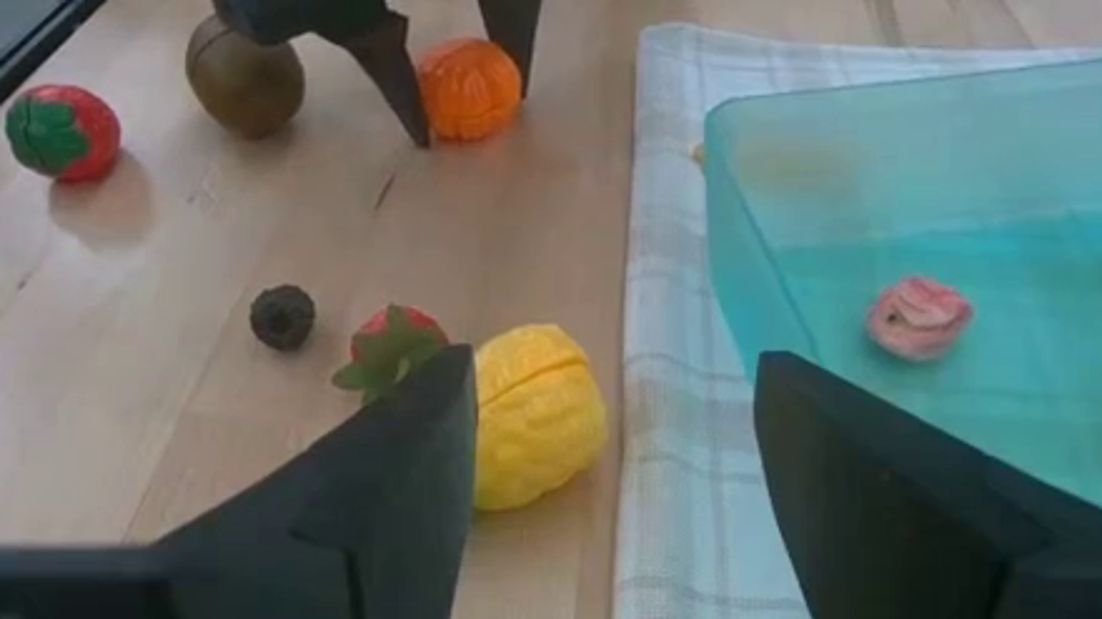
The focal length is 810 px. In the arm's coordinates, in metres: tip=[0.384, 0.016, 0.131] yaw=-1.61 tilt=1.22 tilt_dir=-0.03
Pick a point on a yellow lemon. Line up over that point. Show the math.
Yellow lemon: pixel (542, 404)
Going straight down, the gripper lands: below the image
Offset right in the image ≈ -0.013 m
Offset up in the image ≈ 0.080 m
Image right, in the arm's axes = (cos(yaw), sin(yaw)) = (cos(-1.61), sin(-1.61)) = (-0.039, -0.999)
Image up, in the arm's axes = (-sin(yaw), cos(yaw)) = (0.999, -0.039)
Move = offset right × image right + offset up × image up = -0.013 × (-0.039, -0.999) + 0.080 × (0.999, -0.039) = (0.080, 0.010) m
New position = tip + move = (0.384, 0.016) + (0.080, 0.010) = (0.464, 0.026) m
Length of the move = √(0.080² + 0.010²) = 0.081 m
Already lined up (within 0.02 m)? 0.081 ≥ 0.02, so no
